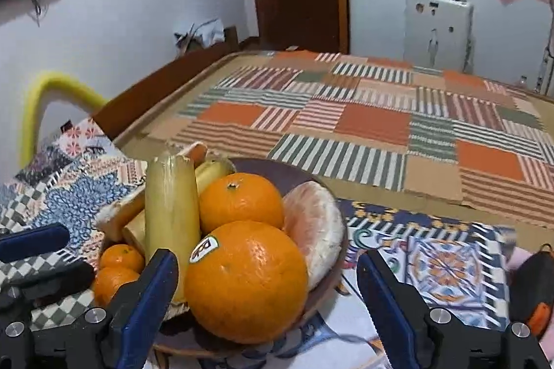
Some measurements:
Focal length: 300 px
Would it be incorrect to say the yellow tube sits farther from the lens than the big orange located at 245,282? Answer in JSON.
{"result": "no"}
Which way should a wrist camera swing, right or left, to re-center its view from the big orange located at 245,282 to the yellow tube? Answer in JSON.
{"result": "left"}
Approaching the big orange located at 245,282 to sweep it over to the yellow tube: come at it from the left or right, in camera terms? Answer in JSON.
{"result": "right"}
If someone denied that the yellow tube is farther from the camera than the big orange located at 245,282, would they be wrong or right? Answer in JSON.
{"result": "wrong"}
